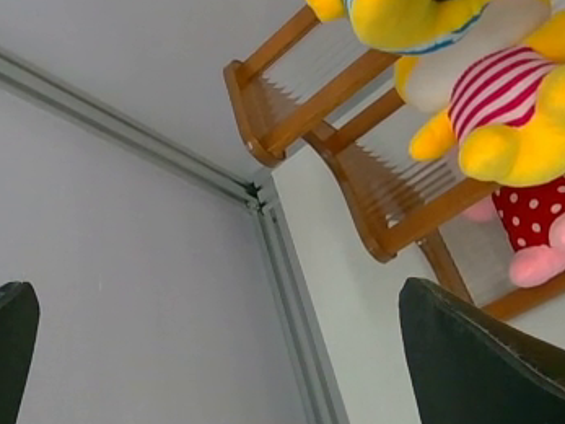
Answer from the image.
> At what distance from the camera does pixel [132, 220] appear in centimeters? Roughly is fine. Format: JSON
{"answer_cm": 72}
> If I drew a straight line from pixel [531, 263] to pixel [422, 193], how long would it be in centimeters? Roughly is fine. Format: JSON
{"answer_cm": 10}
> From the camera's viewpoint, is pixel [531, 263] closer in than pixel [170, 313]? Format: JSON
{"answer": true}
